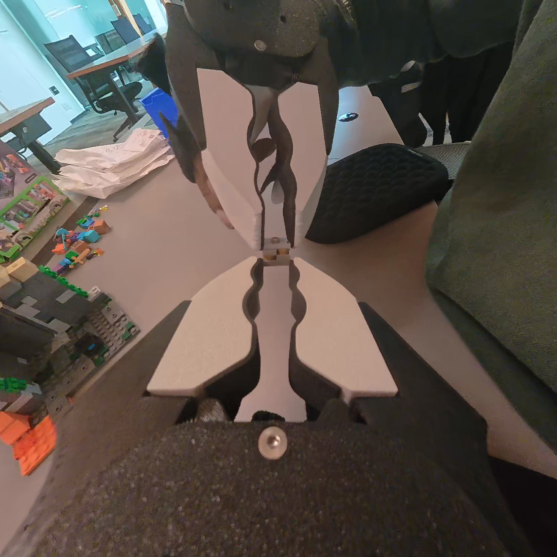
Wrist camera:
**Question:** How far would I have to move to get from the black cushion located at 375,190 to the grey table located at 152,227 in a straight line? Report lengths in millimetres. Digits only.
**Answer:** 325

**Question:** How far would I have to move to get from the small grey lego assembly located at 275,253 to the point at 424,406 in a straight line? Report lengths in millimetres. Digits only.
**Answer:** 96

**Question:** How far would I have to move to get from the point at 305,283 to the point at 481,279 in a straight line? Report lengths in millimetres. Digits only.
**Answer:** 132

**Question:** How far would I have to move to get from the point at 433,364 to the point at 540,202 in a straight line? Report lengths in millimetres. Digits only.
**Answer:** 116

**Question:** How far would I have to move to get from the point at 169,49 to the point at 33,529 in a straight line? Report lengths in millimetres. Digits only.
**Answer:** 168

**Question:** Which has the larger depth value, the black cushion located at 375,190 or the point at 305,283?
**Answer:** black cushion located at 375,190

